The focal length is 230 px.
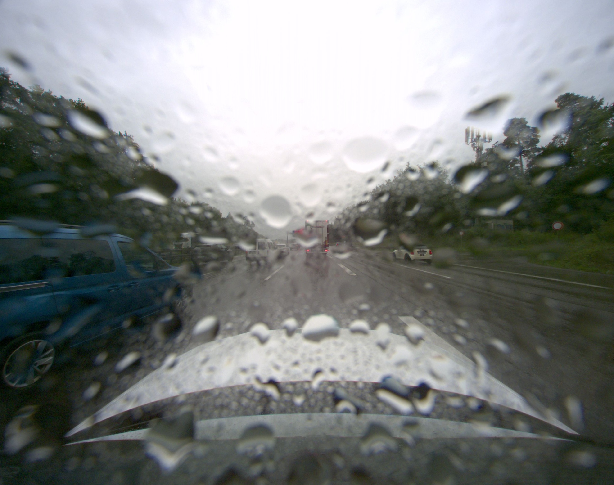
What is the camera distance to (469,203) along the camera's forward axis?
45.2m

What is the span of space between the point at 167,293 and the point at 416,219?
38279mm

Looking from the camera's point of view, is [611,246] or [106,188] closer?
[611,246]

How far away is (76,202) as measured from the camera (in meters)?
42.9

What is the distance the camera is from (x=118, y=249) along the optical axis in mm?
3595

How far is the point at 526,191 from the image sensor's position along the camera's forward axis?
39712 millimetres

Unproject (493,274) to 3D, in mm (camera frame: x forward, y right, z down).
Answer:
(10317, 8188, 1470)

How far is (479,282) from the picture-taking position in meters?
8.35

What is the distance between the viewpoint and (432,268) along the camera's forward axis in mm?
12602

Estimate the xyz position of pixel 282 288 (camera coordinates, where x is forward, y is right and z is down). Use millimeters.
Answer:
(7678, -956, 1563)

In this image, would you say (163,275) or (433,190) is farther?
(433,190)

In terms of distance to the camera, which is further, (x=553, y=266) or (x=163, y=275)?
(x=553, y=266)

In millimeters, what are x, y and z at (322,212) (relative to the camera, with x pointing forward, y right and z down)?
(25255, 1278, -3155)

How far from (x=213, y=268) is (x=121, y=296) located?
13.2 metres

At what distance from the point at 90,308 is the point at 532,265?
19.5 m

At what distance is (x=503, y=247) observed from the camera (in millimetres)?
29587

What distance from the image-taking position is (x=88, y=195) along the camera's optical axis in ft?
153

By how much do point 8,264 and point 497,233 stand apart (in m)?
40.5

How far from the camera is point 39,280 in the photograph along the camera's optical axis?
2.54 meters

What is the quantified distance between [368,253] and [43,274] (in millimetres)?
38811

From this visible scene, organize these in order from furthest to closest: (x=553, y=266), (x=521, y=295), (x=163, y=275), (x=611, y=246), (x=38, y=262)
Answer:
(x=553, y=266) > (x=611, y=246) > (x=521, y=295) > (x=163, y=275) > (x=38, y=262)

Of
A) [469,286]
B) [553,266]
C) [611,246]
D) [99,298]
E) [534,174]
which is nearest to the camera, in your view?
[99,298]

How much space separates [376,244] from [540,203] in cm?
2922
